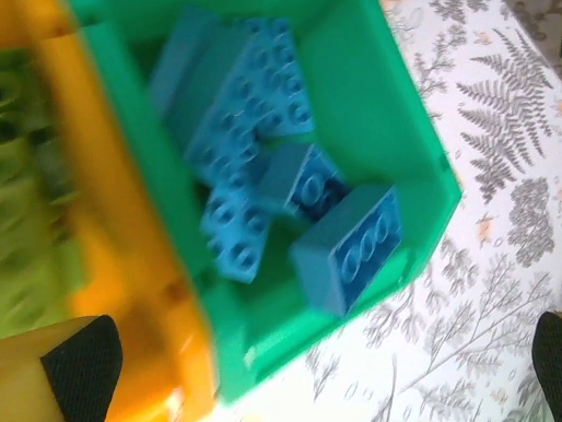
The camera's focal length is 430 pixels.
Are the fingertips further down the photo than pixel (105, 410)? no
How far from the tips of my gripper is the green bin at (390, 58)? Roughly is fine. 5 in
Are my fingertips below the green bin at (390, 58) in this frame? yes
